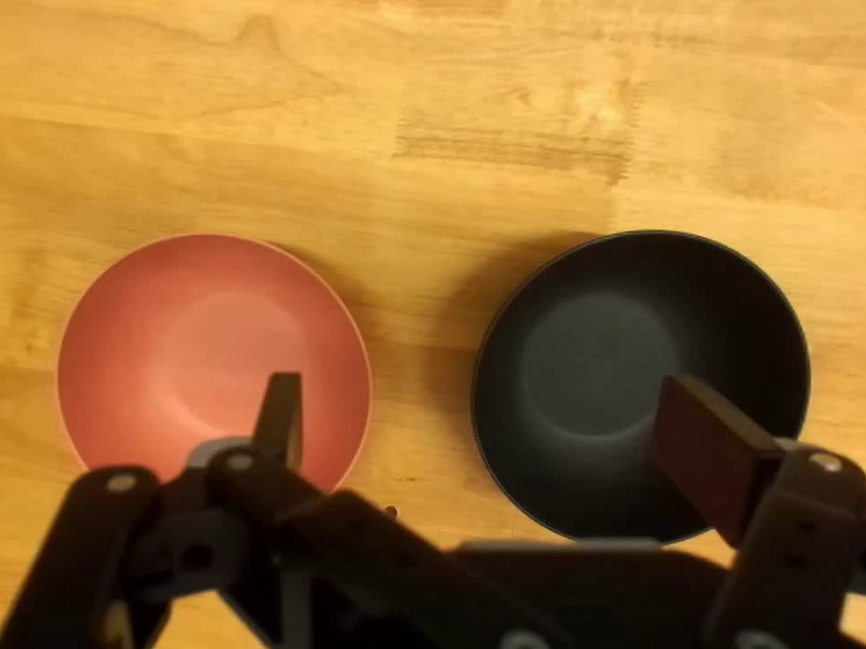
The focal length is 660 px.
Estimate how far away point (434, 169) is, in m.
0.386
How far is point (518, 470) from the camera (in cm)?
37.9
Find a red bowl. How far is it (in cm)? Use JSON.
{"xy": [199, 338], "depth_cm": 41.2}
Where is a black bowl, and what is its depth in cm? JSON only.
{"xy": [600, 361], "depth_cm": 40.2}
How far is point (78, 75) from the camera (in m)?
0.384
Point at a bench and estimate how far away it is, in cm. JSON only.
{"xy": [279, 136], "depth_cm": 38.6}
